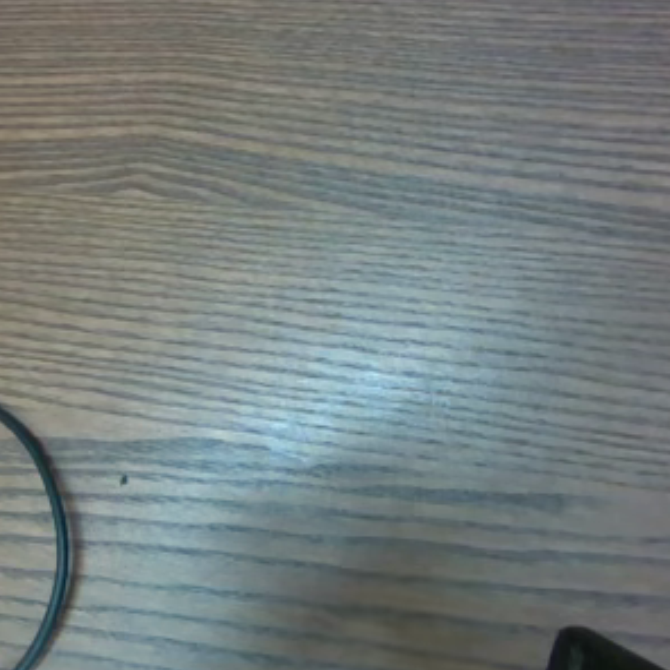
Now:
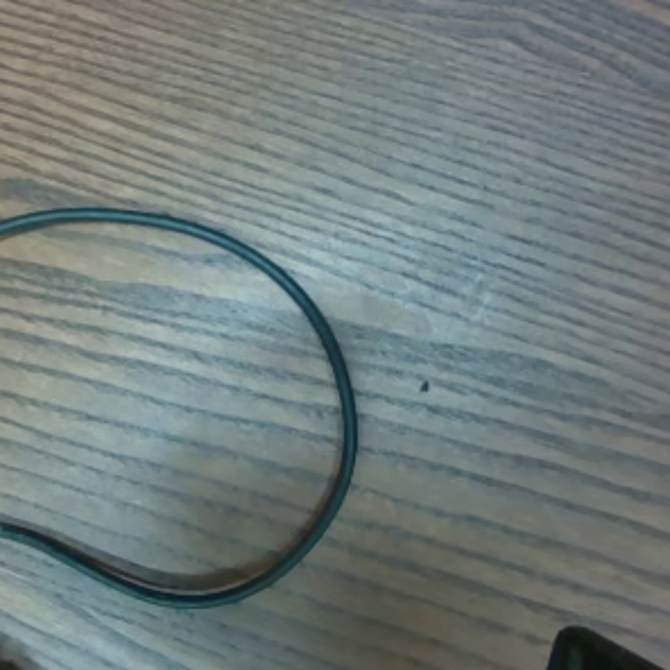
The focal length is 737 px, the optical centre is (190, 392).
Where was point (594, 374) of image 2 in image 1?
[255, 442]
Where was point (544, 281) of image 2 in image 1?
[200, 372]
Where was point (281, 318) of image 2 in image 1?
[5, 445]
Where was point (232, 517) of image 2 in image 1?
out of view
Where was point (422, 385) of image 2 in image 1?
[121, 479]
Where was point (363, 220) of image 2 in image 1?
[53, 352]
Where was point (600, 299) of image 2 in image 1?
[247, 378]
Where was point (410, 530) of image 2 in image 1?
[136, 607]
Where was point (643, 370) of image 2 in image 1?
[294, 430]
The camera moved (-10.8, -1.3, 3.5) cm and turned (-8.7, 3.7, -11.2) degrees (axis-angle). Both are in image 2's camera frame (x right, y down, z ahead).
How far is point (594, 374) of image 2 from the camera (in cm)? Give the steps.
Same point in image 1: (255, 442)
Lens distortion: small
With the camera's turn undone = (255, 442) rotated by (8.7, -3.7, 11.2) degrees = (207, 338)
Shift in x = 207 - 594 = -387 px
Pixels from centre = 207 - 190 = 17 px
Depth = (focal length × move right - pixels from centre × move ahead) / shift = (737 × (-10.8) - 17 × 3.5) / (-387) = (-7959.6 - 59.5) / (-387) = -8019.1 / (-387) = 20.7 cm
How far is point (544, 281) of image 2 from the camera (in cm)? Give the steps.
Same point in image 1: (200, 372)
Lens distortion: small
With the camera's turn undone = (200, 372) rotated by (8.7, -3.7, 11.2) degrees = (167, 257)
Shift in x = 167 - 544 = -377 px
Pixels from centre = 167 - 190 = -23 px
Depth = (focal length × move right - pixels from centre × move ahead) / shift = (737 × (-10.8) - (-23) × 3.5) / (-377) = (-7959.6 - (-80.5)) / (-377) = -7879.1 / (-377) = 20.9 cm
